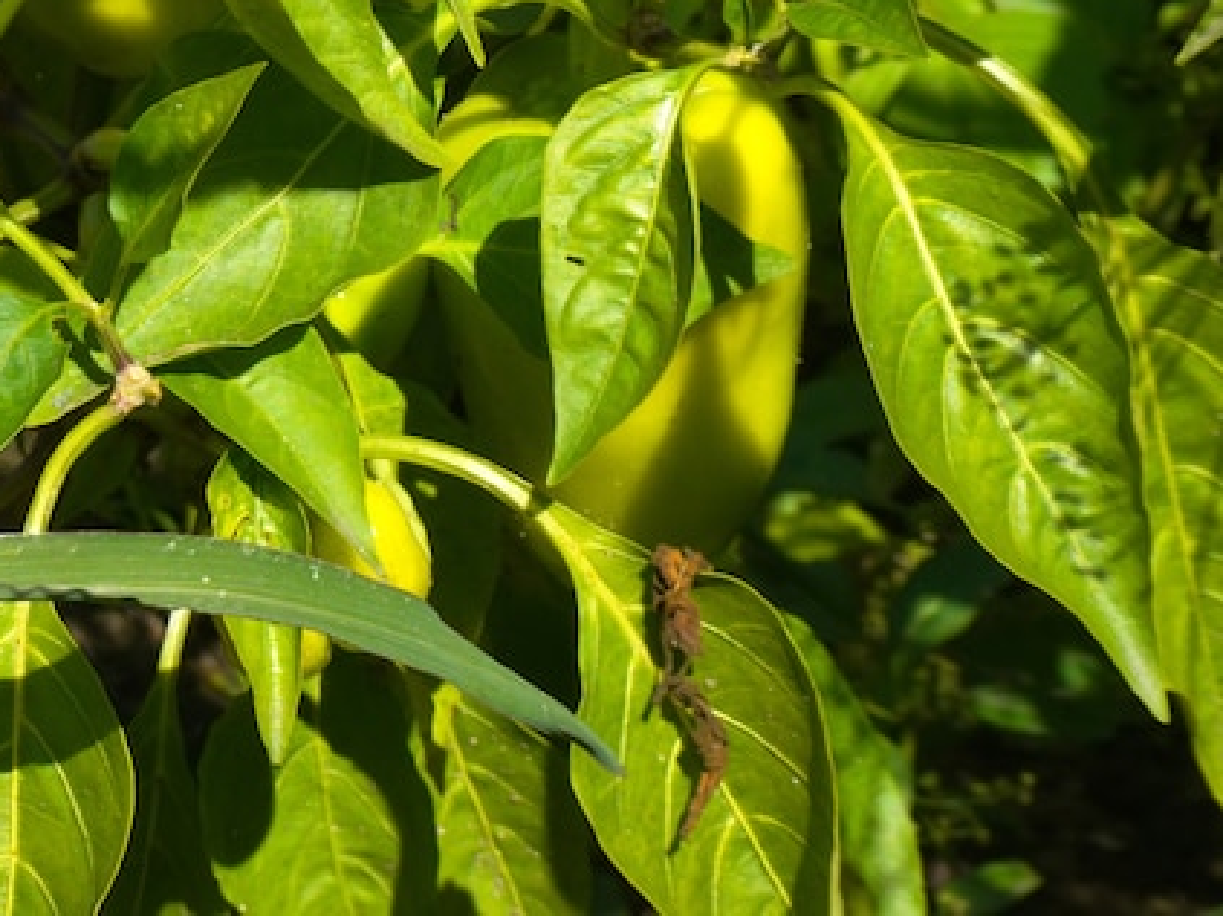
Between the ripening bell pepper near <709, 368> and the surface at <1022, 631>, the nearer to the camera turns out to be the ripening bell pepper near <709, 368>.
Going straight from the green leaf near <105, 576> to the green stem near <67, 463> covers 85 millimetres.
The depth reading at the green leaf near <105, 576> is 648 millimetres.
